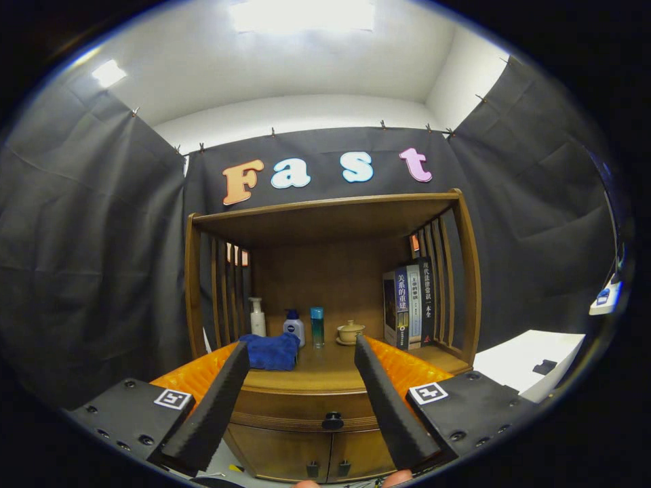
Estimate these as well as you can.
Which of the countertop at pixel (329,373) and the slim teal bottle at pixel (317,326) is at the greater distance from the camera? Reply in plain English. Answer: The slim teal bottle, by depth.
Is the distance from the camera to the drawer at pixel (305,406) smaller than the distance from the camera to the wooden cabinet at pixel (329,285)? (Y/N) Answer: Y
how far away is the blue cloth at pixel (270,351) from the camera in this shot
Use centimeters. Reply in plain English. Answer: Looks like 42.7 centimetres.
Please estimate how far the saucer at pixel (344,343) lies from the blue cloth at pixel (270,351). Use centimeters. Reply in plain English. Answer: Just about 26.4 centimetres.
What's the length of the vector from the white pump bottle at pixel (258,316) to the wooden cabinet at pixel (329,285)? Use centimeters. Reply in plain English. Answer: That's roughly 25.9 centimetres.
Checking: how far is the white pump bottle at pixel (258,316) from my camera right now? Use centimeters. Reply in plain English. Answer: About 62.6 centimetres from the camera.
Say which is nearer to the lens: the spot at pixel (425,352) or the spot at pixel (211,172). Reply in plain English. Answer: Pretty sure it's the spot at pixel (425,352).
